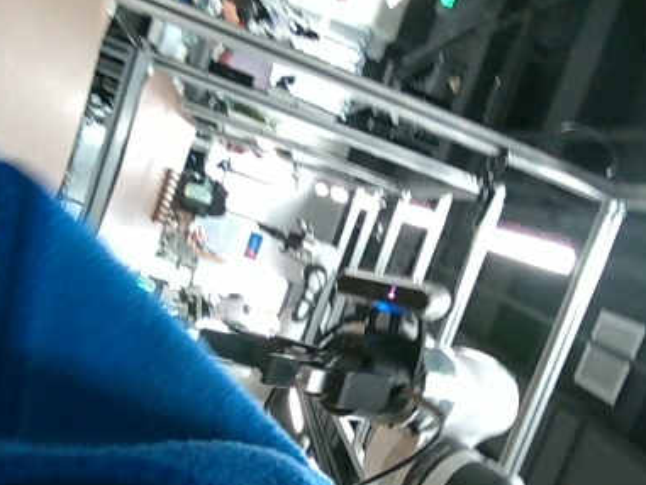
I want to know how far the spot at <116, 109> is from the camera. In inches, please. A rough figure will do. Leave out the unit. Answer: 71
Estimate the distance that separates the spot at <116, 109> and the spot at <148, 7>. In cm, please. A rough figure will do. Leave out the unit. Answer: 60
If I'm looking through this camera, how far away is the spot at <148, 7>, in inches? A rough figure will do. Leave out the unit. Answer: 49
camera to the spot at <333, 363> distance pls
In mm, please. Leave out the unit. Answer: 407
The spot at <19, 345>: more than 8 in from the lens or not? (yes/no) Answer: no
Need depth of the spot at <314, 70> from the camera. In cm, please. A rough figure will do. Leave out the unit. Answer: 128
